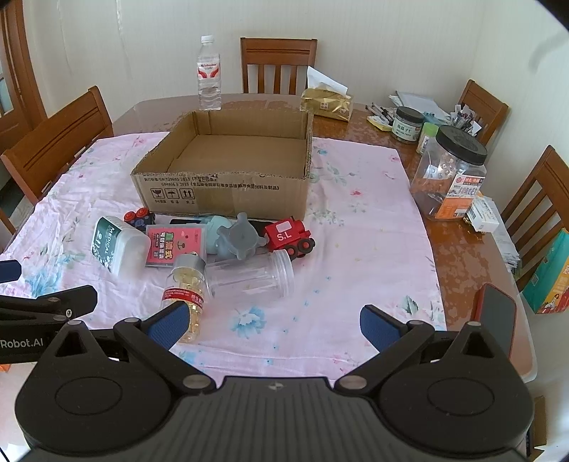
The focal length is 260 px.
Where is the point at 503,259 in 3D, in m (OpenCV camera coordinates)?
(0.402, 0.029, 0.337)

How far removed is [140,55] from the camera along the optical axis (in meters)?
1.092

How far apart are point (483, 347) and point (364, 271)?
26.4 centimetres

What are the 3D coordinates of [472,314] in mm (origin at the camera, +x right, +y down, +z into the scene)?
(267, 97, 278)

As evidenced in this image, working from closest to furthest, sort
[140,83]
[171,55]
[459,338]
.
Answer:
1. [459,338]
2. [171,55]
3. [140,83]

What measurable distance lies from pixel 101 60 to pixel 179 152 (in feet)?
4.746

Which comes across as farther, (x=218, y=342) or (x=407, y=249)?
(x=407, y=249)

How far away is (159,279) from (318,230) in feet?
0.730

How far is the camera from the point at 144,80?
122.0 cm

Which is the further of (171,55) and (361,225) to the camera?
(171,55)

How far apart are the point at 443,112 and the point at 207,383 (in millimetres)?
1513

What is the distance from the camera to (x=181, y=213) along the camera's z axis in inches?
14.85

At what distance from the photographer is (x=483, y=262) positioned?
1.098 feet

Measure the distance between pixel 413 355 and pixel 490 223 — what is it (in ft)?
1.407

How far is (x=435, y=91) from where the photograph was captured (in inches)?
45.14

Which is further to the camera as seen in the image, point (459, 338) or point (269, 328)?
point (269, 328)

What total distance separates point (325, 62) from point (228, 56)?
517 millimetres

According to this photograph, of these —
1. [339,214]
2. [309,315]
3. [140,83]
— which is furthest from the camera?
[140,83]

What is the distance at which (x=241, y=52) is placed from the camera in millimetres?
1082

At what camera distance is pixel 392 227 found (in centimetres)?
37.4

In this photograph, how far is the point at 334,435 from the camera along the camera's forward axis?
39 mm

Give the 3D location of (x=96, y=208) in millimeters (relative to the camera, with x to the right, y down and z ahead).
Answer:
(-319, -62, 389)

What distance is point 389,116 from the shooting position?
639 mm
